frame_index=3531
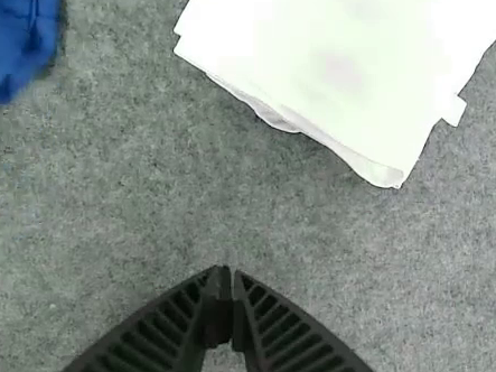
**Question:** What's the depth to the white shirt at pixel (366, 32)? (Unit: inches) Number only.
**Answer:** 9.7

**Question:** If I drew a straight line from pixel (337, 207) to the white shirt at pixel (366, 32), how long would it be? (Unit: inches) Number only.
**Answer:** 3.6

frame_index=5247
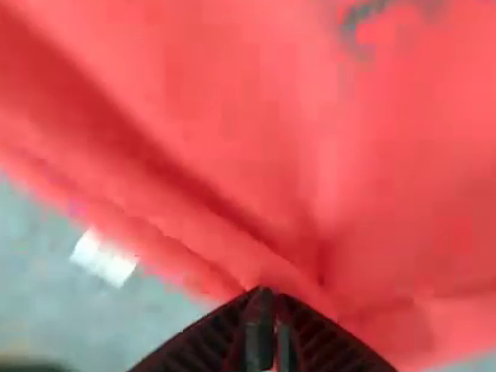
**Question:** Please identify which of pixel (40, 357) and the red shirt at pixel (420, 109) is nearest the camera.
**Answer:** red shirt at pixel (420, 109)

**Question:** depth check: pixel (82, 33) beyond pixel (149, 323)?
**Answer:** no

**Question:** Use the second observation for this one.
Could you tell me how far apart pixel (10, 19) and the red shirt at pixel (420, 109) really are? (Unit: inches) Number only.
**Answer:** 3.6

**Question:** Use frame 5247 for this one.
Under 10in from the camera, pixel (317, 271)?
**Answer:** yes

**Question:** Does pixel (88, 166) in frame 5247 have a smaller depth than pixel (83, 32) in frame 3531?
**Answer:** yes

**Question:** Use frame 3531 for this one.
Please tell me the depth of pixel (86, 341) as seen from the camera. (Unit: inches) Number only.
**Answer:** 10.2

